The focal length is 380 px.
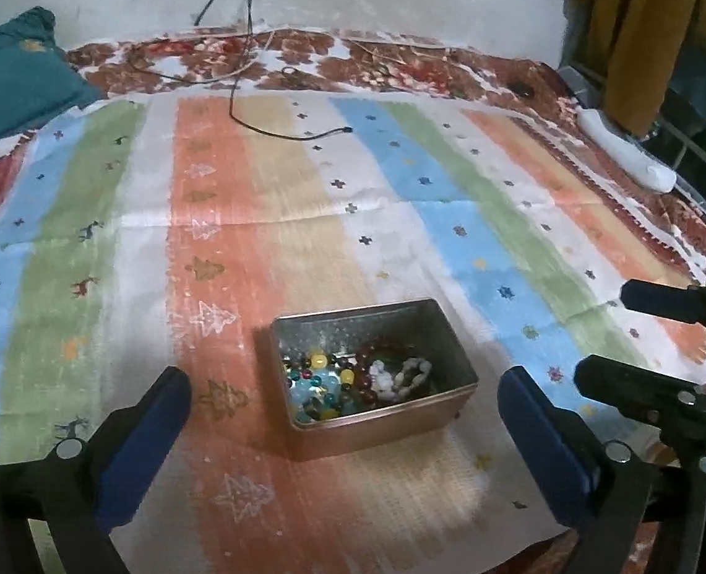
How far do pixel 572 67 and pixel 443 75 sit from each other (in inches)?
26.45

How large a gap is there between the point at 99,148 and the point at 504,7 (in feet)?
4.272

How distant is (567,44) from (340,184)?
1.323 metres

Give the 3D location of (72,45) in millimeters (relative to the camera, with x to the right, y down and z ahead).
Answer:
(-805, -680, 699)

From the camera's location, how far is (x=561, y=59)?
1169 millimetres

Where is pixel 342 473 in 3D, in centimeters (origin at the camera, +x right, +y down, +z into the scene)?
(-0.7, 14.1, 26.4)

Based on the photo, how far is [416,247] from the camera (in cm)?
46.2

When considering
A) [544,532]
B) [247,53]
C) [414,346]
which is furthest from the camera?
[247,53]

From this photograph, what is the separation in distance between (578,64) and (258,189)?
54.63 inches

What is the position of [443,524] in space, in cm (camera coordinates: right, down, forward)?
(6.7, 17.3, 23.3)

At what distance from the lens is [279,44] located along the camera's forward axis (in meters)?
0.859

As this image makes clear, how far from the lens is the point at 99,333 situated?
29.5cm

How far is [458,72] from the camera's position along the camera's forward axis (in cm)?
97.8

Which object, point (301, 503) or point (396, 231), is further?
point (396, 231)

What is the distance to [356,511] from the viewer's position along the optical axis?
0.240 meters

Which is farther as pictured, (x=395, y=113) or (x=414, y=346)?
(x=395, y=113)

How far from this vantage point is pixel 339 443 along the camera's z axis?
0.255 m

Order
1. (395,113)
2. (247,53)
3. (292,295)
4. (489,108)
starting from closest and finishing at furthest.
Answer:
(292,295) < (395,113) < (247,53) < (489,108)

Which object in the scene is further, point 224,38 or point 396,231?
point 224,38

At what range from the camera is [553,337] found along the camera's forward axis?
1.316ft

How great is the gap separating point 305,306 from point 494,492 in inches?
9.68

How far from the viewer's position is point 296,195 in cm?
49.1

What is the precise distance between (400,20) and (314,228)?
0.937 metres
